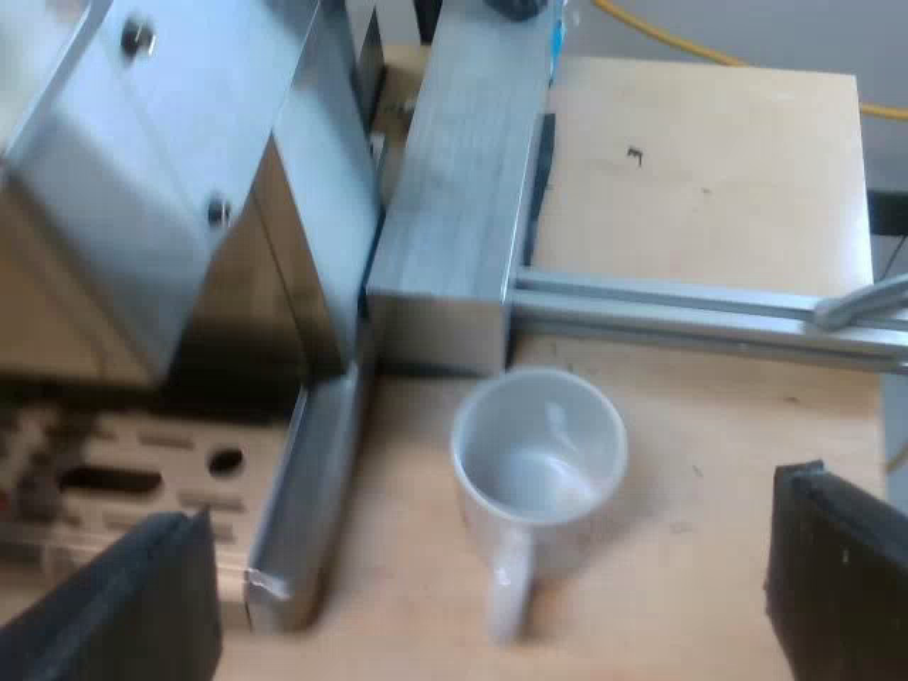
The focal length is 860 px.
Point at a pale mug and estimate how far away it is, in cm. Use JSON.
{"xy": [541, 446], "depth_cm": 47.0}
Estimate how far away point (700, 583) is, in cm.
46.5
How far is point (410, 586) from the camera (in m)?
0.469
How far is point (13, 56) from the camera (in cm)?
21.2
